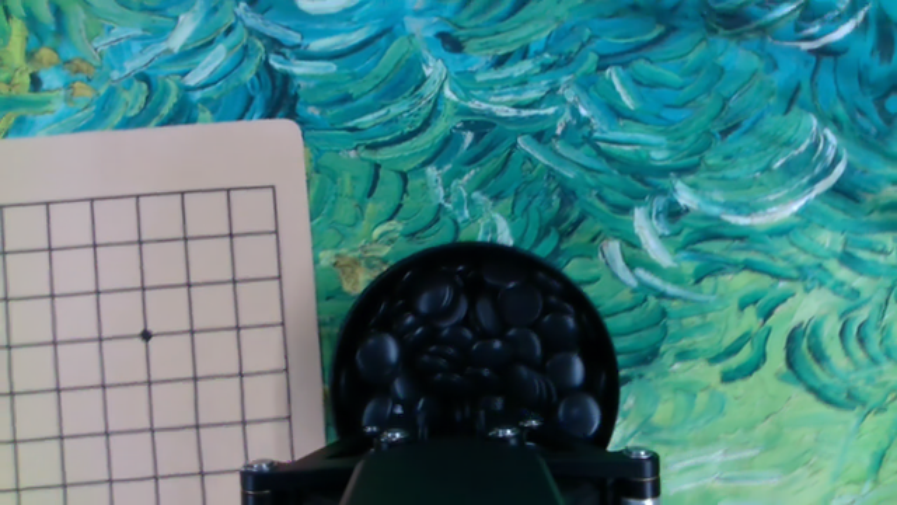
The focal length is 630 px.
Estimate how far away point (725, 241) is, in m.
0.336
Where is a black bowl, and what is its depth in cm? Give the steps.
Position in the image: (474, 331)
Endpoints: (341, 337), (611, 347)
Size in the image = √((611 - 341)² + (347 - 337)²) = 270 px
Actual size ≈ 12.3 cm
Distance from the camera = focal length × actual size / size in the image = 630 × 12.3 / 270 = 28.7 cm
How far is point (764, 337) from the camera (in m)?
0.335
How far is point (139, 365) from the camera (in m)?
0.321
